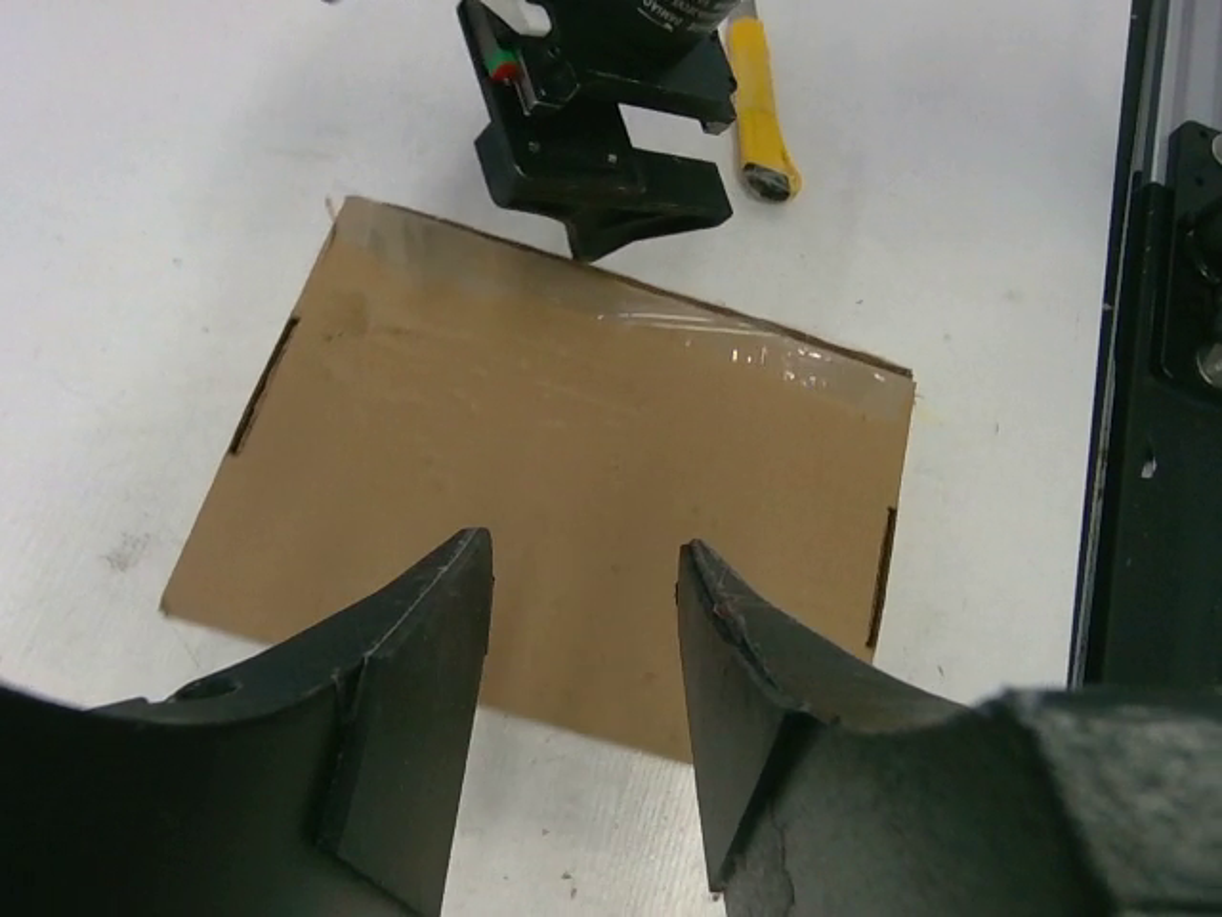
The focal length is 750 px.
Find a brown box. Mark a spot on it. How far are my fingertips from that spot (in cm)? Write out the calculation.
Where the fingertips would meet: at (581, 553), depth ~ 14.9 cm
Brown box: at (461, 377), depth ~ 29.5 cm
Ahead = object depth - fingertip depth = 29.5 - 14.9 = 14.6 cm
Right of the fingertips ~ -5.2 cm
Down from the fingertips ~ -5.2 cm
Straight-line distance = sqrt(ahead**2 + right**2 + down**2) = sqrt(14.6**2 + (-5.2)**2 + (-5.2)**2) = 16.3 cm
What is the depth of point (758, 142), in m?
0.413
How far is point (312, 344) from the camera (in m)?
0.289
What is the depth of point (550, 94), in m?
0.220
